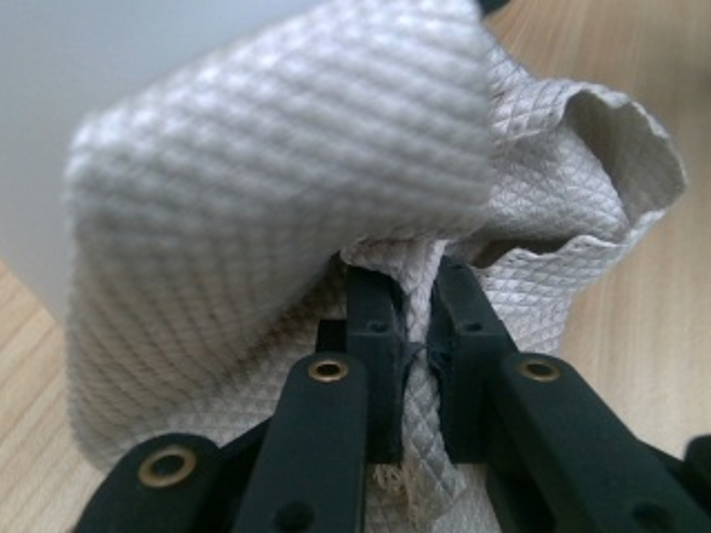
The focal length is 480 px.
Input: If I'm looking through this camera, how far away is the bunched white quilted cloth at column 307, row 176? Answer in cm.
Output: Its depth is about 6.7 cm.
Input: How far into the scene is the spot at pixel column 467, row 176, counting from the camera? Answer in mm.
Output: Estimated at 78 mm.
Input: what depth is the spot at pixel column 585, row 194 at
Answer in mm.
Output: 108 mm from the camera.
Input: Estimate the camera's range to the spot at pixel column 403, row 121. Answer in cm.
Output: I'd estimate 6.8 cm.
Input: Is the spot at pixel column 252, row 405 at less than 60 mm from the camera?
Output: No.
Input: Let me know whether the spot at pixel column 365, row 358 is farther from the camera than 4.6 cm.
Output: Yes.
